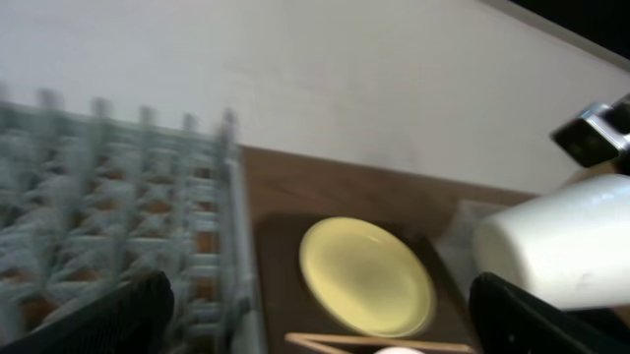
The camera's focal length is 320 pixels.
Set the gripper width for the yellow plate: how wide is it?
18.8 cm

How far is the dish rack from me, looking through this camera?
37.6 cm

